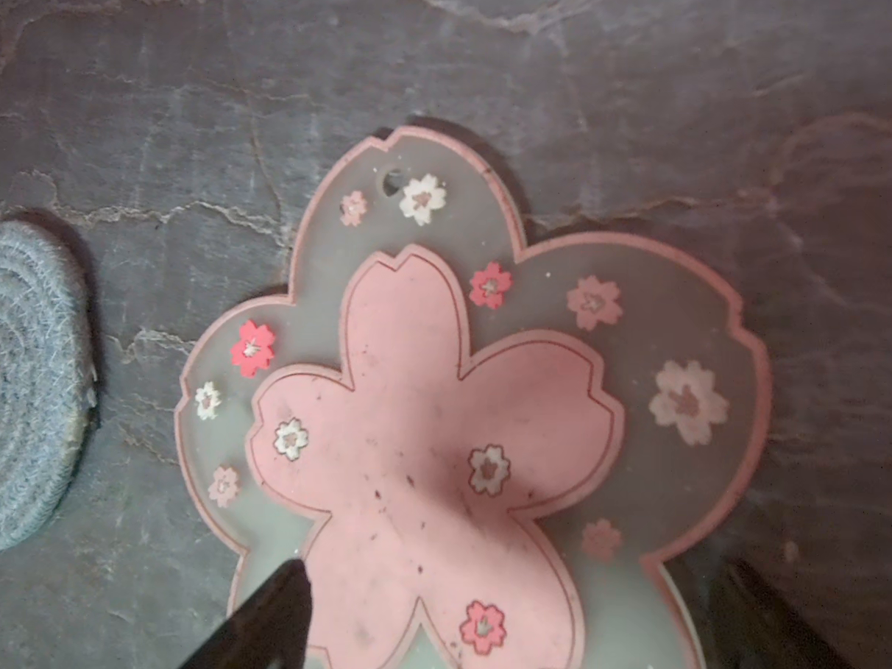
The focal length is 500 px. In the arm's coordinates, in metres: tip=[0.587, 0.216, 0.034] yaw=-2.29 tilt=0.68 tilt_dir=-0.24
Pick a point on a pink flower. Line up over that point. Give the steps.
Pink flower: pixel (252, 353)
Where the gripper would land: (525, 570)
Error right in the picture ≈ -0.081 m
Error up in the picture ≈ 0.045 m
Picture right, in the arm's axes = (cos(yaw), sin(yaw)) = (cos(-2.29), sin(-2.29)) = (-0.659, -0.752)
Picture up, in the arm's axes = (-sin(yaw), cos(yaw)) = (0.752, -0.659)
Move = error right × picture right + error up × picture up = -0.081 × (-0.659, -0.752) + 0.045 × (0.752, -0.659) = (0.087, 0.031) m
New position = tip + move = (0.587, 0.216) + (0.087, 0.031) = (0.674, 0.247) m
Length of the move = √(0.087² + 0.031²) = 0.092 m
Lined up already (within 0.02 m)? 0.092 ≥ 0.02, so no
